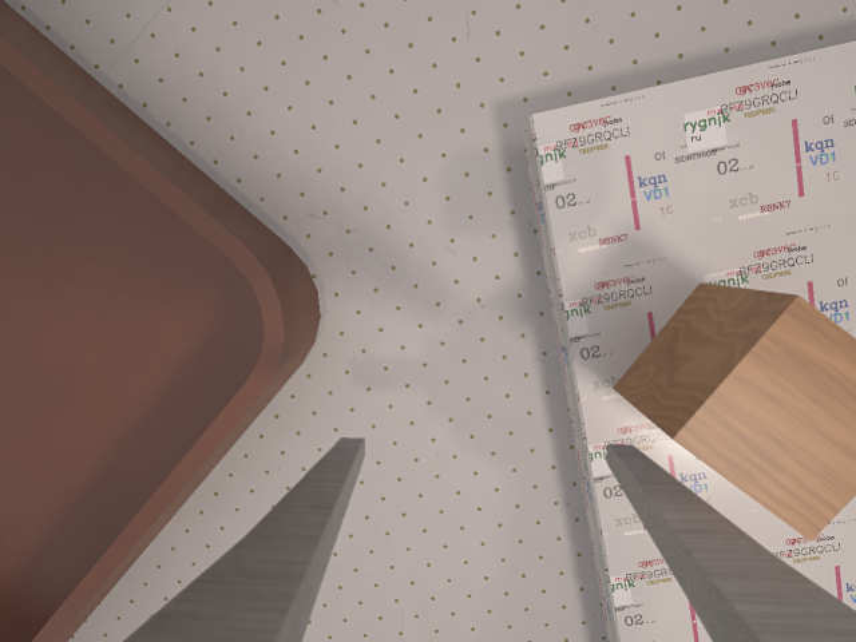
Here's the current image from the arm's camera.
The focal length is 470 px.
What lateral and vertical jog brings the TCP onto the line toward the block?
7.4 centimeters right, 1.5 centimeters up.
Where is the book left-right relative to the gripper fingers, and how far?
6.8 centimeters right.
Are my fingertips within 4.3 centimeters of the point at <500, 320>? Answer yes or no.
No.
What is the lateral distance, with direction, from the gripper tips to the point at <563, 555>?
4.3 centimeters right.
Looking down the gripper's axis, how far ahead of the tips is the book?
5.7 centimeters.
need to line the fingers up with the point at <24, 401>, which way, left or right?
Left.
